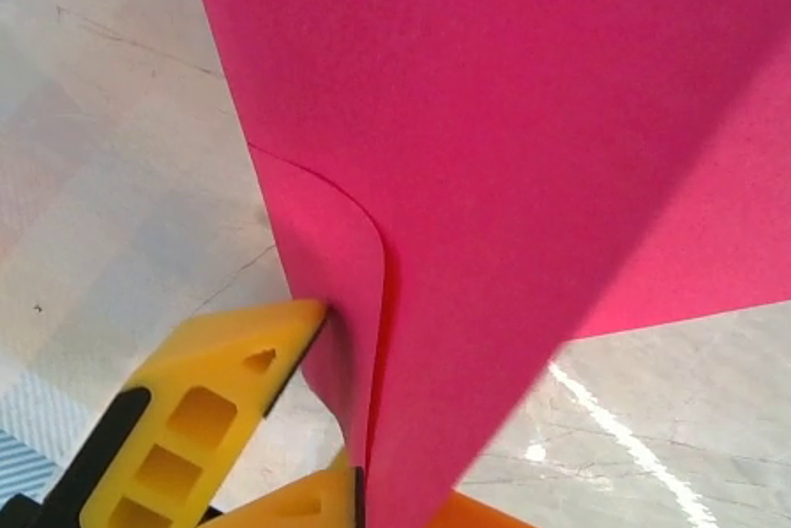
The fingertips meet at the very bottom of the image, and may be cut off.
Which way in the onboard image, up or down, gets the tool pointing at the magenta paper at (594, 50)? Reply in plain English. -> Up, in the image.
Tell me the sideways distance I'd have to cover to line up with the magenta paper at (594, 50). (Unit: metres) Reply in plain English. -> 0.026 m to the right or so.
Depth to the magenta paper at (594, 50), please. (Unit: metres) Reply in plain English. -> Depth: 0.080 m.
